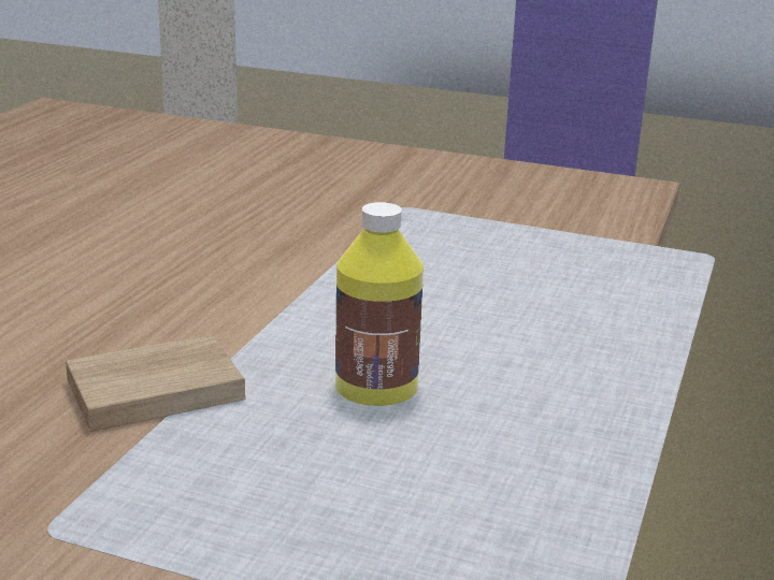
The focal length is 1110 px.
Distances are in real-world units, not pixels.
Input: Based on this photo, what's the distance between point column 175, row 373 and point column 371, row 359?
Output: 15.5 cm.
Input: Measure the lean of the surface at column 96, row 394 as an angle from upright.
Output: 90 degrees.
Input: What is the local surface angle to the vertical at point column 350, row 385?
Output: 1 degree.
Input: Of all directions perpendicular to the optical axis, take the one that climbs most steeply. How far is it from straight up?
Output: 24 degrees.
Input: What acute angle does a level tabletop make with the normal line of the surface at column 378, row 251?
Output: 35 degrees.
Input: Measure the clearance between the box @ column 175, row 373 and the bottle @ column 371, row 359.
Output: 7.4 cm.
